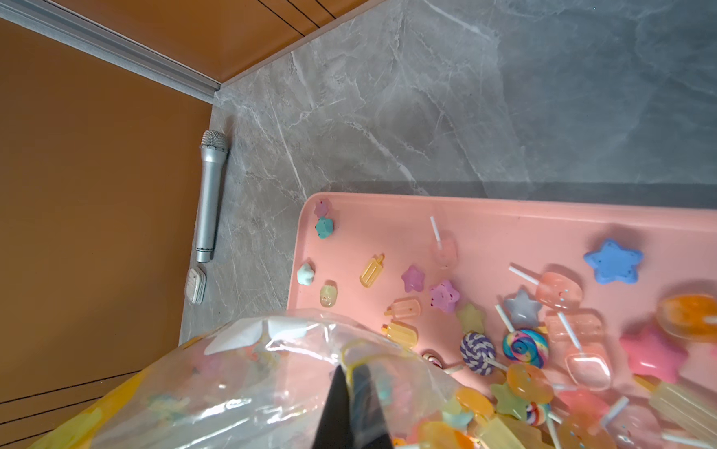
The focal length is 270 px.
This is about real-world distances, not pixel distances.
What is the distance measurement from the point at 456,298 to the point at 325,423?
16.6 centimetres

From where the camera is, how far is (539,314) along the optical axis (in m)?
0.182

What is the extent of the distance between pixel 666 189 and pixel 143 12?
2.196 feet

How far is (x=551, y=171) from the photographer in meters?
0.190

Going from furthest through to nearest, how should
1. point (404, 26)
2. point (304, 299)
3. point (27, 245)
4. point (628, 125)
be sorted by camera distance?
point (27, 245), point (304, 299), point (404, 26), point (628, 125)

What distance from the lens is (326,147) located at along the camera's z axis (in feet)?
1.132

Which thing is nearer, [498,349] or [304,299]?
[498,349]

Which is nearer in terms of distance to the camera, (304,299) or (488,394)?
(488,394)

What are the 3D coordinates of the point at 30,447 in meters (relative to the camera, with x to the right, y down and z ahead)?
(-0.134, 0.085, 0.110)

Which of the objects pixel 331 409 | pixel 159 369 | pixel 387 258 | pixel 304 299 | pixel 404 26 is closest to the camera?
pixel 331 409

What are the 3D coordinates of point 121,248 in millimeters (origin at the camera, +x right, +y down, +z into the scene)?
(-488, 46, 553)

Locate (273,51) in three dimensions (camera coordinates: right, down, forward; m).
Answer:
(-0.155, -0.293, 0.493)

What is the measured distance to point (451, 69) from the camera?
24.5 cm

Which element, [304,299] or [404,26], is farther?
[304,299]

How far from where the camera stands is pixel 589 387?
16.2cm

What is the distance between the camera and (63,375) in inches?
20.13

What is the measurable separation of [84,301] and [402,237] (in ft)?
2.118

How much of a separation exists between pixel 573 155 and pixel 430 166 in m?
0.101

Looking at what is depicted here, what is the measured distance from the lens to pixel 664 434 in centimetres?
14.4

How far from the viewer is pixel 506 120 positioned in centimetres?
21.1

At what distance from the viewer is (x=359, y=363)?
3.39 inches

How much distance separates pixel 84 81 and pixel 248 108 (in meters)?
0.310

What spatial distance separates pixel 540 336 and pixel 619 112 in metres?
0.137
